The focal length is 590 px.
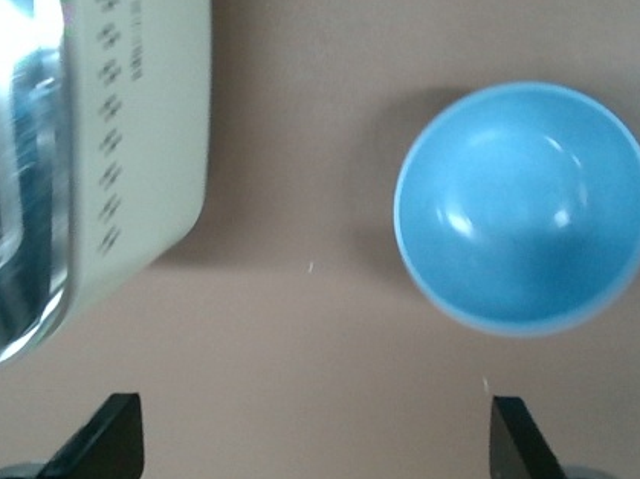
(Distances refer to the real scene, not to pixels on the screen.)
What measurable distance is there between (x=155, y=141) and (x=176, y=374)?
0.199 m

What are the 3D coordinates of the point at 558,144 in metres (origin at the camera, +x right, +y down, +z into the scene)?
(0.135, -0.054, 0.326)

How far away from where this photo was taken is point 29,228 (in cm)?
21.4

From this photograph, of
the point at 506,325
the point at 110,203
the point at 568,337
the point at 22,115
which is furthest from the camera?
the point at 568,337

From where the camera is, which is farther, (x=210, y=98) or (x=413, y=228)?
(x=210, y=98)

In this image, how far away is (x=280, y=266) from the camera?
1.261 feet

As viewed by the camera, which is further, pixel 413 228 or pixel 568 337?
pixel 568 337

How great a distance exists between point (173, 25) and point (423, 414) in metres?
0.286

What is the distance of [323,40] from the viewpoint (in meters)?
0.343

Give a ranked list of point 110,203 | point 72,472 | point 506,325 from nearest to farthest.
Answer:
point 72,472 → point 110,203 → point 506,325

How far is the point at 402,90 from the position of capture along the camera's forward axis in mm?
345

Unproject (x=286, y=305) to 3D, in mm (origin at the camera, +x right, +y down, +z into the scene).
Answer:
(-21, 43, 391)

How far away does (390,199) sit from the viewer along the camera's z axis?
36.4cm

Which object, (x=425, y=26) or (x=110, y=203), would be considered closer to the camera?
(x=110, y=203)

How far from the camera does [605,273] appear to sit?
1.049ft

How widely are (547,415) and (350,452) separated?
135 mm

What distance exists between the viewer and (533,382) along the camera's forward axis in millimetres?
383

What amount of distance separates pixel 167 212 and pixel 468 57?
7.49 inches

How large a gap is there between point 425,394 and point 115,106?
0.270 metres

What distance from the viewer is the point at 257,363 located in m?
0.405

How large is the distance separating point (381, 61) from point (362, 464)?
27.0cm

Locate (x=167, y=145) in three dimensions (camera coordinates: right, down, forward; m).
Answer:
(-0.073, -0.045, 0.287)

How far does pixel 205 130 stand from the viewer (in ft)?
1.112
